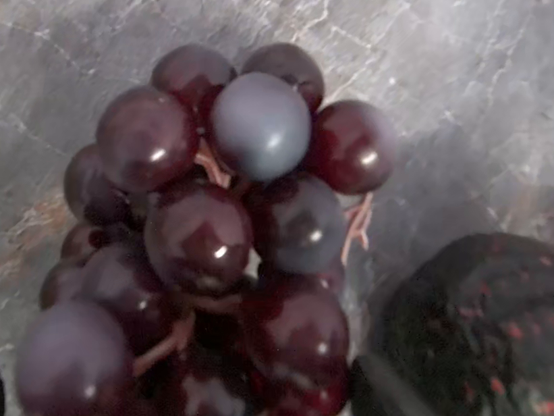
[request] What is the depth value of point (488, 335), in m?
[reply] 0.117 meters.
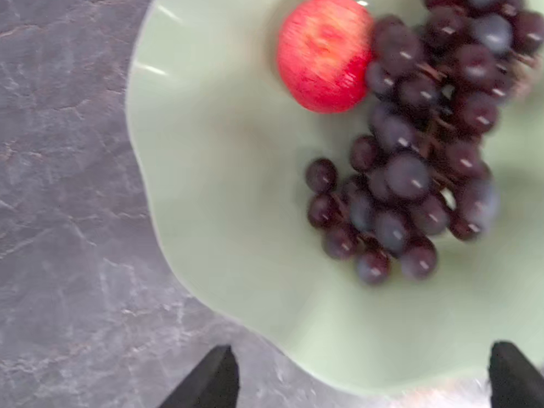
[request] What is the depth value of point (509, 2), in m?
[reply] 0.140 meters.
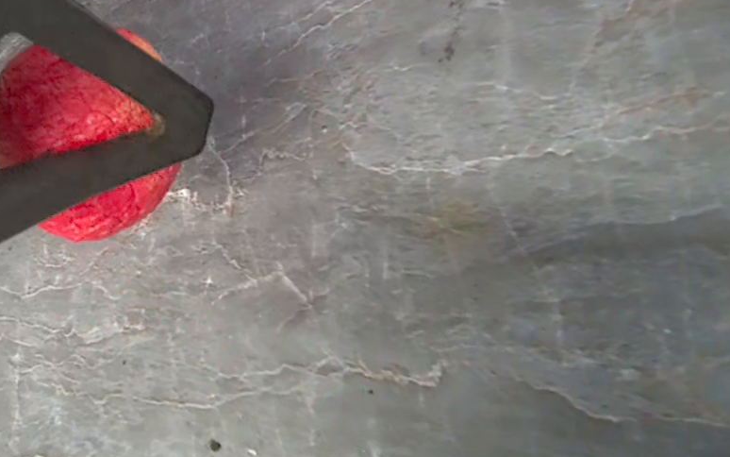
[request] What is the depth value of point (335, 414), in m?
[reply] 0.194 meters.
